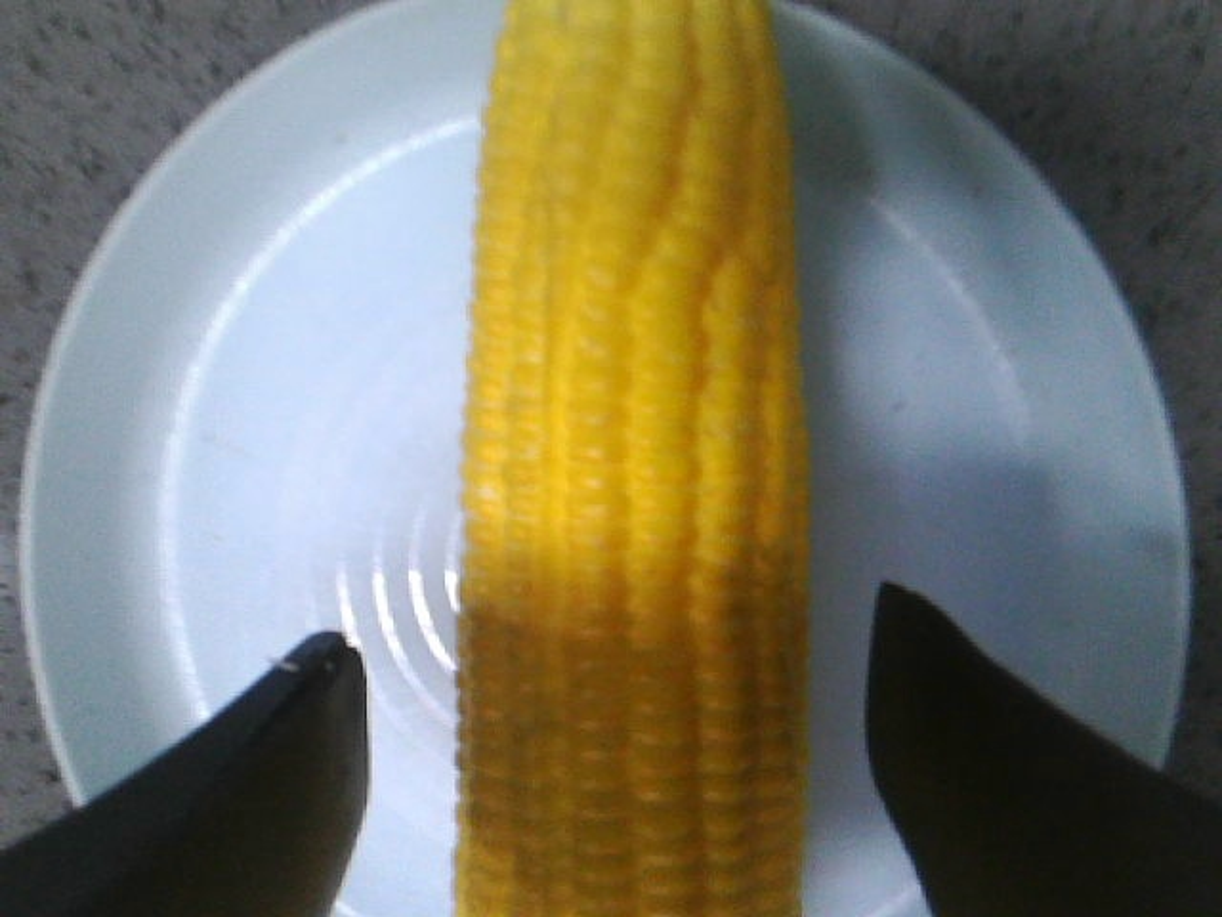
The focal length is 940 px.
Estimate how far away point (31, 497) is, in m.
0.159
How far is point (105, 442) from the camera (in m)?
0.165
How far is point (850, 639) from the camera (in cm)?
15.9
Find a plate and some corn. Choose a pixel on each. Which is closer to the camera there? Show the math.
Plate: at (243, 467), depth: about 17.1 cm
Corn: at (634, 619), depth: about 10.9 cm
Comparison: 10.9 < 17.1
Closer: corn
